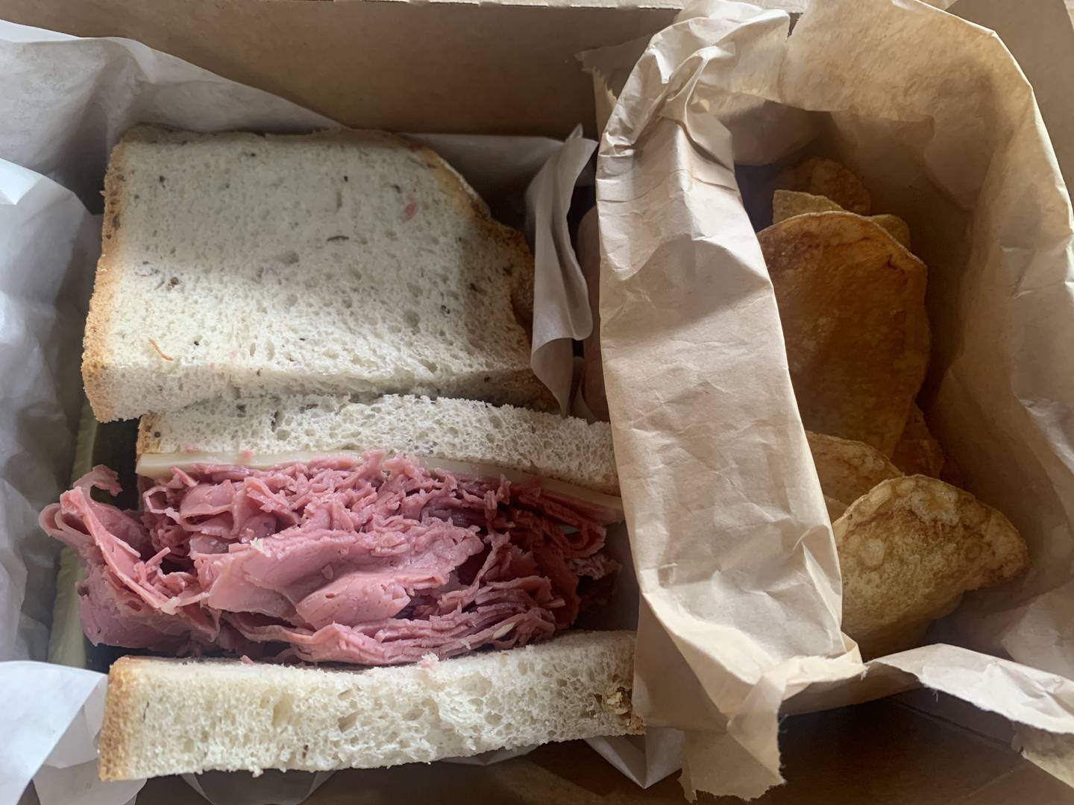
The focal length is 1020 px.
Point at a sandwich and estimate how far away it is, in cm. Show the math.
Position in the image: (330, 470)
Edge pixels: (233, 138), (421, 760)
Size in pixels = sqrt((421 - 233)**2 + (760 - 138)**2) = 650 px
Physical size ~ 15.4 cm
Depth = focal length * physical size / size in pixels = 1020 * 15.4 / 650 = 24.2 cm
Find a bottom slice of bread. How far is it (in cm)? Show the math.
Position in the image: (361, 709)
Edge pixels: (103, 726), (627, 692)
Size in pixels = sqrt((627 - 103)**2 + (726 - 692)**2) = 525 px
Physical size ~ 11.1 cm
Depth = focal length * physical size / size in pixels = 1020 * 11.1 / 525 = 21.6 cm
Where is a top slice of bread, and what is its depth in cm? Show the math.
Position in the image: (392, 434)
Edge pixels: (141, 421), (611, 446)
Size in pixels = sqrt((611 - 141)**2 + (446 - 421)**2) = 471 px
Physical size ~ 11.4 cm
Depth = focal length * physical size / size in pixels = 1020 * 11.4 / 471 = 24.7 cm
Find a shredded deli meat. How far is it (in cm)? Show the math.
Position in the image: (333, 560)
Edge pixels: (45, 531), (617, 565)
Size in pixels = sqrt((617 - 45)**2 + (565 - 531)**2) = 573 px
Physical size ~ 13.1 cm
Depth = focal length * physical size / size in pixels = 1020 * 13.1 / 573 = 23.3 cm
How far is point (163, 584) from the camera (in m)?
0.228
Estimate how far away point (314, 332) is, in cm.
25.1
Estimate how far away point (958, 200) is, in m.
0.250
